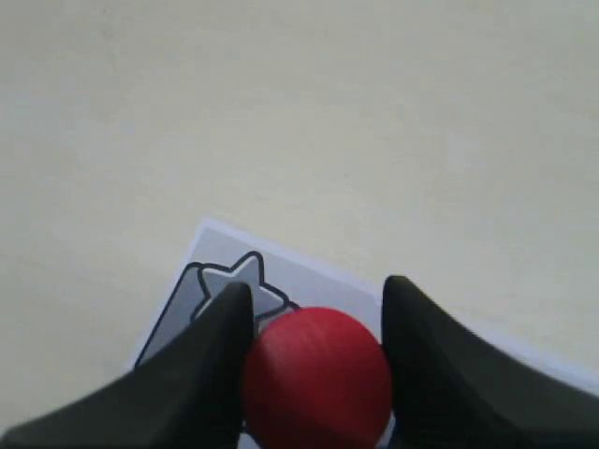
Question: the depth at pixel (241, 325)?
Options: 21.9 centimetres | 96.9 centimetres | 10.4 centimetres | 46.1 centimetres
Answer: 10.4 centimetres

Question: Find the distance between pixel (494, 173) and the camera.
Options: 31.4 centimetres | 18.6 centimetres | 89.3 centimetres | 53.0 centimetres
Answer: 18.6 centimetres

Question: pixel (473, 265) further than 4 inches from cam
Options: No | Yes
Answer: Yes

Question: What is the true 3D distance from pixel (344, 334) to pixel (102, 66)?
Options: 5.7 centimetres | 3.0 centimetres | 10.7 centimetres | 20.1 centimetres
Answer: 20.1 centimetres

